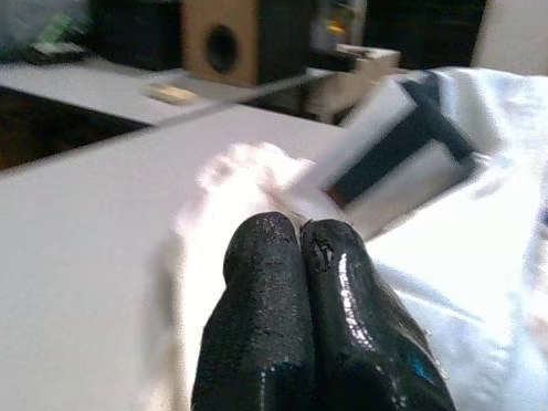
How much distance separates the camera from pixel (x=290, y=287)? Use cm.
6.8 cm.
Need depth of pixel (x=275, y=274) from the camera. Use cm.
Approximately 7.0 cm.
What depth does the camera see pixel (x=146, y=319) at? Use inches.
Roughly 13.6 in.
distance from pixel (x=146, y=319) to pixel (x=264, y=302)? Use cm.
approx 30.7 cm
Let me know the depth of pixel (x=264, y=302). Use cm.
Its depth is about 6.4 cm.
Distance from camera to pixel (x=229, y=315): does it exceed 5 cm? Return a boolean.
true
